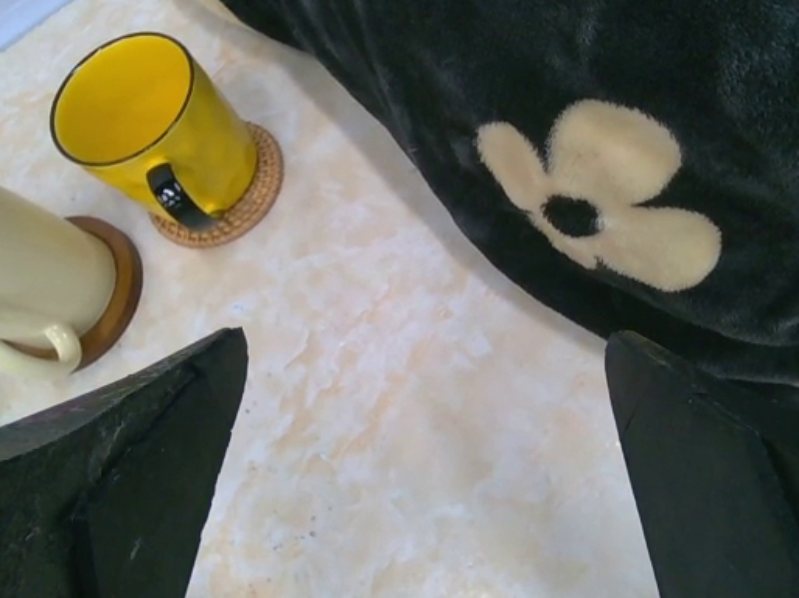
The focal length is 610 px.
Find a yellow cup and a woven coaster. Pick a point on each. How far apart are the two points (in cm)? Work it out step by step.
Yellow cup: pixel (139, 115), depth ≈ 38.6 cm
Woven coaster: pixel (257, 201), depth ≈ 39.4 cm
Gap in the image plane ≈ 9.1 cm
Depth gap = 39.4 − 38.6 = 0.8 cm
Distance = √(gap in the image plane² + depth gap²) = √(9.1² + 0.8²) = 9.1 cm
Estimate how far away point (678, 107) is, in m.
0.171
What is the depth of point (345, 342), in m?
0.353
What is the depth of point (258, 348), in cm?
36.3
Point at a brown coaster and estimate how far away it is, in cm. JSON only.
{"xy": [104, 333], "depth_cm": 37.8}
